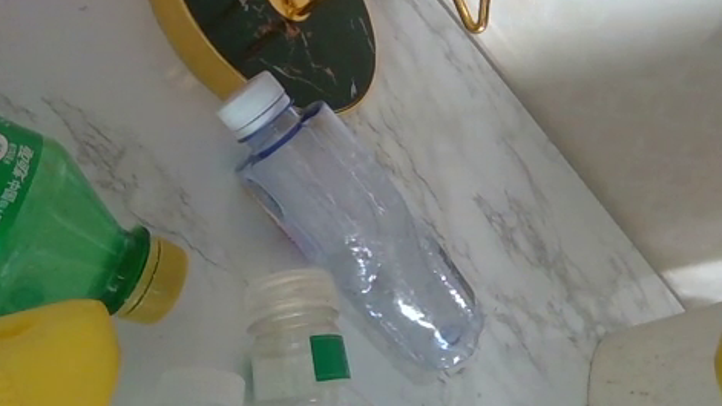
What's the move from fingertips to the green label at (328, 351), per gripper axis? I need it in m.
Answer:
Left by 0.037m, down by 0.124m and forward by 0.107m
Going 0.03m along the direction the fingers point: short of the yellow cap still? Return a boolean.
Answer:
True
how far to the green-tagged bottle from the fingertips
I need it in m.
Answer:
0.121m
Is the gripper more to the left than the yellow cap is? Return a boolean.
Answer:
False
